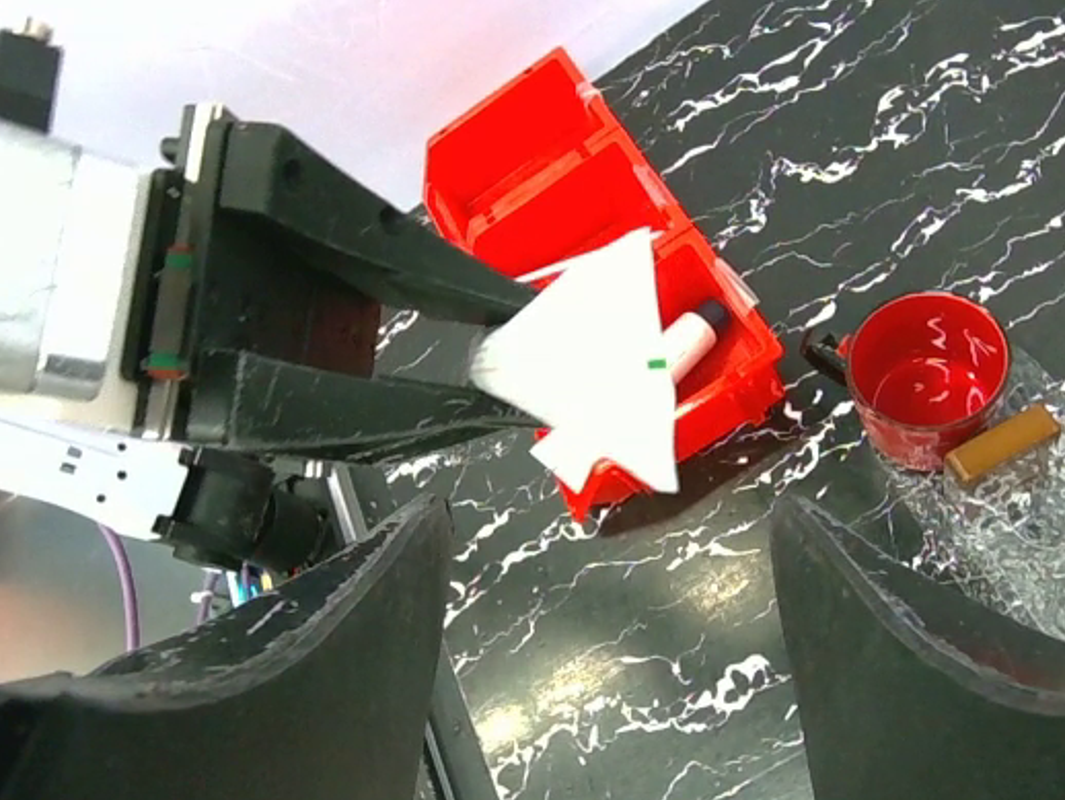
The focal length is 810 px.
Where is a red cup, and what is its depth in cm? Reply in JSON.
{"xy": [926, 362], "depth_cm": 52.7}
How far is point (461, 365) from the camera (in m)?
0.686
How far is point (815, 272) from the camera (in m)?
0.599
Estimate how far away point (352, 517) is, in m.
0.671
